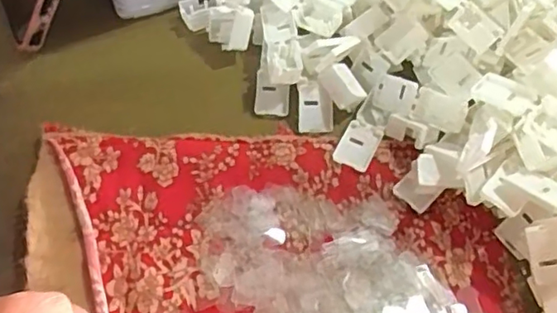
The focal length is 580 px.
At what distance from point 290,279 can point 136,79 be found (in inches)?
6.05

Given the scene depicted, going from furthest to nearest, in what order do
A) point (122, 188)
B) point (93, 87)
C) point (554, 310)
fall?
1. point (93, 87)
2. point (122, 188)
3. point (554, 310)

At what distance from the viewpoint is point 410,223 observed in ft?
0.96

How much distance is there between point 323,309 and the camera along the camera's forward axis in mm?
266

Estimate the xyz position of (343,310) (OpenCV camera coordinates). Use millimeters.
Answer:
(30, 71, 266)

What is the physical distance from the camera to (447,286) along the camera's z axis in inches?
10.86

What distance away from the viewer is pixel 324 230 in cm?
28.9

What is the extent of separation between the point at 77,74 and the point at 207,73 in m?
0.08

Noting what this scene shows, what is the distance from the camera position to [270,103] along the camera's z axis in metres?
0.33

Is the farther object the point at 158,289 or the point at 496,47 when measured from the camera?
the point at 496,47

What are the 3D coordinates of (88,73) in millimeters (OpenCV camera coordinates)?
(-113, -49, 343)

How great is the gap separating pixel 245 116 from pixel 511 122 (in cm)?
14.2

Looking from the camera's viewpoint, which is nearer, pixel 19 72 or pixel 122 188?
pixel 122 188

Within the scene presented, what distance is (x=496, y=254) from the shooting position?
11.42 inches

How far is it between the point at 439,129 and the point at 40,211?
0.676ft

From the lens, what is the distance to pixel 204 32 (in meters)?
0.36

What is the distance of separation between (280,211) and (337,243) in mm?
33

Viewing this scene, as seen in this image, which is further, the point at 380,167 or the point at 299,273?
the point at 380,167

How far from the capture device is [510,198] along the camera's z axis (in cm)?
27.3

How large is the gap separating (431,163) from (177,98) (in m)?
0.15

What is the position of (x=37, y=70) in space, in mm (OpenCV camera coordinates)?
(-143, -51, 342)

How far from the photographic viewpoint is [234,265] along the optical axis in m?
0.28

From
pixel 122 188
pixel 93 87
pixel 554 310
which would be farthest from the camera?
pixel 93 87
